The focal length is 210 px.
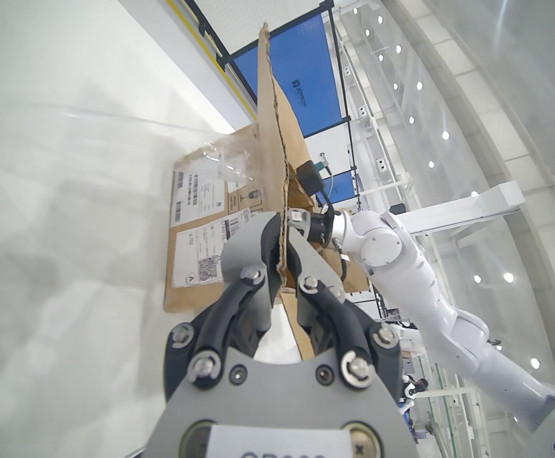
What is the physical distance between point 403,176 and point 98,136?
23.838 feet

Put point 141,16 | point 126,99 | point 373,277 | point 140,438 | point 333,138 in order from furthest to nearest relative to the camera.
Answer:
1. point 333,138
2. point 141,16
3. point 373,277
4. point 126,99
5. point 140,438

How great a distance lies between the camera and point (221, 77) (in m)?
2.023

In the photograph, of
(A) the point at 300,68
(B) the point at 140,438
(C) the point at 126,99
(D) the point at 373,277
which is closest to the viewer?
(B) the point at 140,438

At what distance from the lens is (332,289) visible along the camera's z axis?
88 millimetres

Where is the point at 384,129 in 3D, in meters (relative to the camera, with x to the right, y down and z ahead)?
(3.123, -3.083, 6.320)

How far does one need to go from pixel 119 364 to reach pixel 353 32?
28.643 ft

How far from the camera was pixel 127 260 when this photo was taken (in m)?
0.233

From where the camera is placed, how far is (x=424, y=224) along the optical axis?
15.912ft

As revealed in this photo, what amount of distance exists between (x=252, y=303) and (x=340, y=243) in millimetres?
300

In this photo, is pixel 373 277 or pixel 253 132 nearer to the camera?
pixel 253 132

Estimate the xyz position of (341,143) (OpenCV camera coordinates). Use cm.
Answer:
(95.4, -141.8, 341.5)

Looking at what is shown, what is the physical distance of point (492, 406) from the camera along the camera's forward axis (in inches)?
167.91

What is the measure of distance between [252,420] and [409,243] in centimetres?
38.6

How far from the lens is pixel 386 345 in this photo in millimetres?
67

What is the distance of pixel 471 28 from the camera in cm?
358.1

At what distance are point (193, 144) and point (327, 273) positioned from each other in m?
0.401

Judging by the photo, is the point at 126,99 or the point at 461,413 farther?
the point at 461,413

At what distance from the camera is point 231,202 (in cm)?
26.6

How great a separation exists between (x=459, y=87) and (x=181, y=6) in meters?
5.446

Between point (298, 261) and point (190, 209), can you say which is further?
point (190, 209)

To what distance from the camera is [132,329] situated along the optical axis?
22.0 cm

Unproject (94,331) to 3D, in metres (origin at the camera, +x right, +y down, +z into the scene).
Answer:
(-0.182, 0.098, 0.187)
